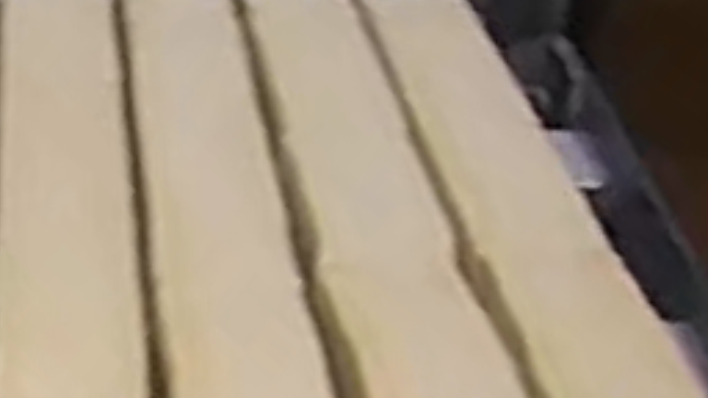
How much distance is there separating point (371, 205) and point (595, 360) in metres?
0.172

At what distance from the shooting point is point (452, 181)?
3.267 feet

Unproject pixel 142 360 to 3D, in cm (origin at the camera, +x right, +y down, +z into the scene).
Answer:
(-10.2, 7.8, 80.8)

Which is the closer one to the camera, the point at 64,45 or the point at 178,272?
the point at 178,272

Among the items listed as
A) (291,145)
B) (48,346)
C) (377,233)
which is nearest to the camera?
(48,346)

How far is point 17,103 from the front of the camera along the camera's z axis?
102.5 cm

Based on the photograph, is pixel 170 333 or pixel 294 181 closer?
pixel 170 333

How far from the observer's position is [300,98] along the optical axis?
105.2 cm

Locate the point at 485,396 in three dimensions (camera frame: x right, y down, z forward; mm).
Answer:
(60, 92, 798)

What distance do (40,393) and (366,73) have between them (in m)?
0.381

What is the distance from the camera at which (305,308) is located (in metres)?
0.860

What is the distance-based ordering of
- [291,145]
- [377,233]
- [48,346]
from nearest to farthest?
1. [48,346]
2. [377,233]
3. [291,145]

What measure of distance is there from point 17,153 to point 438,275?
26.2 cm

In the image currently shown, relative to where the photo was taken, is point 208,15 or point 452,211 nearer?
point 452,211

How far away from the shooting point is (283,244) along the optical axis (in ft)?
3.012

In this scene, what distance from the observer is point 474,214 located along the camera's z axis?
3.164 ft

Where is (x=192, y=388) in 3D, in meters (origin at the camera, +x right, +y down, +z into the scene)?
(-0.077, 0.090, 0.798)

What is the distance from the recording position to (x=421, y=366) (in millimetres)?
819

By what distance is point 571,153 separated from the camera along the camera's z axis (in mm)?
1147

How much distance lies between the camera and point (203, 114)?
100.9 cm

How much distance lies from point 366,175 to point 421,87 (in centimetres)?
11.6

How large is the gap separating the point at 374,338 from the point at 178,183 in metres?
0.173

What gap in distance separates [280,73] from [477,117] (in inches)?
5.09
